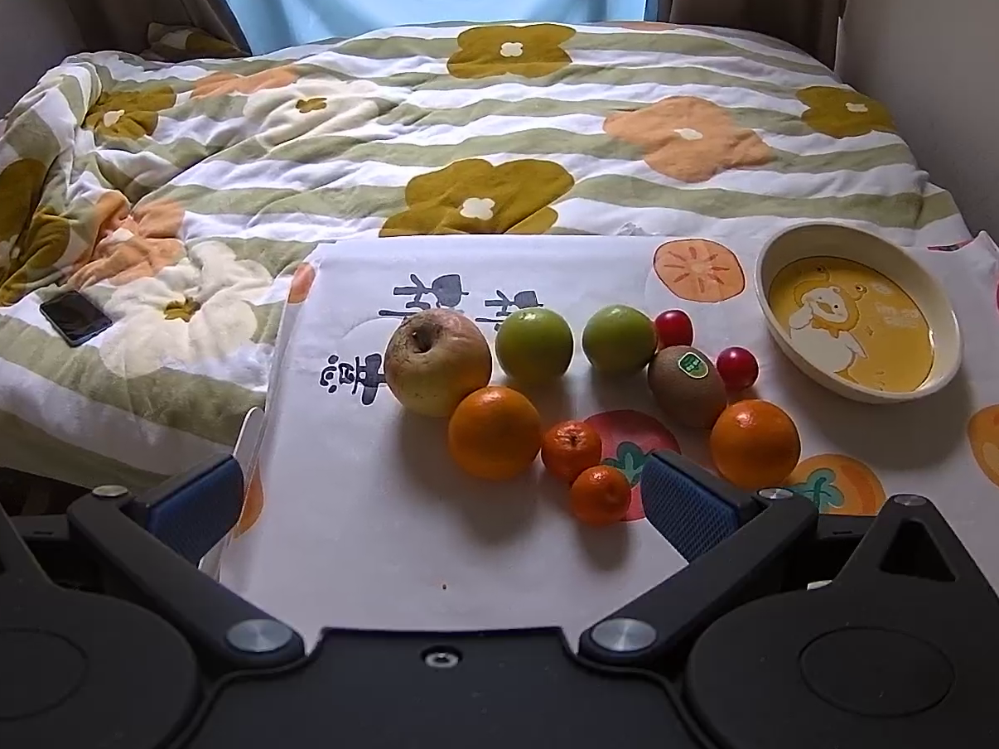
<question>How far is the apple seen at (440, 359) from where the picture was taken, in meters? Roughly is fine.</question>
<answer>I'd estimate 0.40 m.</answer>
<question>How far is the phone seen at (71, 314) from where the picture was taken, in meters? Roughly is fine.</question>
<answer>I'd estimate 0.85 m.</answer>
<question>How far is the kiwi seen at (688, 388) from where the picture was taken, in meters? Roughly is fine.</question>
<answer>I'd estimate 0.39 m.</answer>
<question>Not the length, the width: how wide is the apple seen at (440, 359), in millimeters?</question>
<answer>Around 71 mm across.</answer>
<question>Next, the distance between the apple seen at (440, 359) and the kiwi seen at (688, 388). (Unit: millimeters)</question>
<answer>About 168 mm.</answer>
